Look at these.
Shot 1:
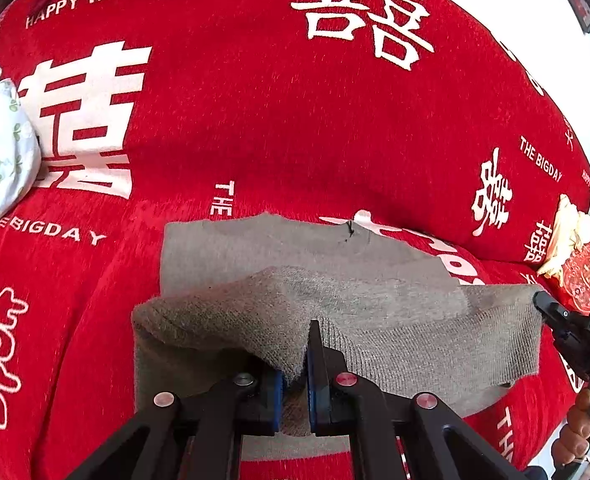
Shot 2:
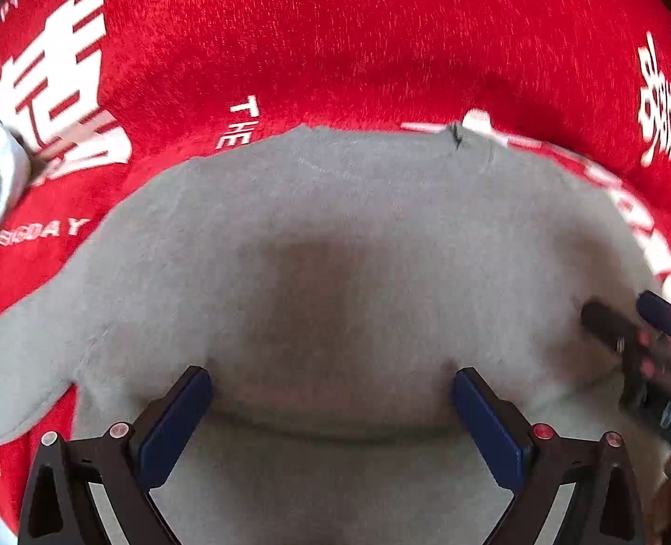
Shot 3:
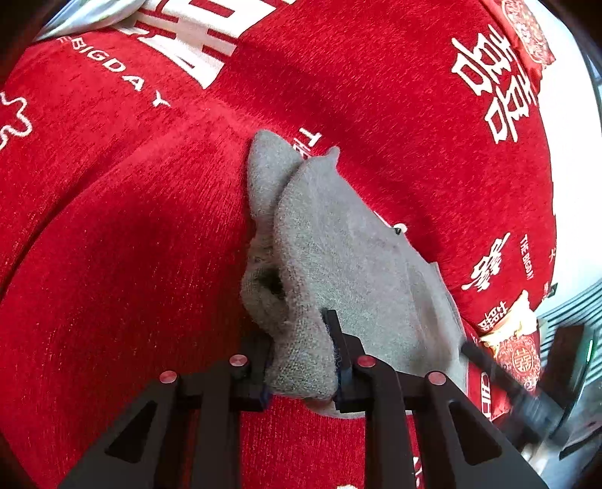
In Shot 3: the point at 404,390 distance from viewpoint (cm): 7
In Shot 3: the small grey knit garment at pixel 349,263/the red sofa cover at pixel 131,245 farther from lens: small grey knit garment
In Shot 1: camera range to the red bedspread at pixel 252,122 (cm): 35
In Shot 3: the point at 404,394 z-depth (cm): 7
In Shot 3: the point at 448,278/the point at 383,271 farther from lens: point at 448,278
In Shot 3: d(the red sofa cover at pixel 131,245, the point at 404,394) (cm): 14
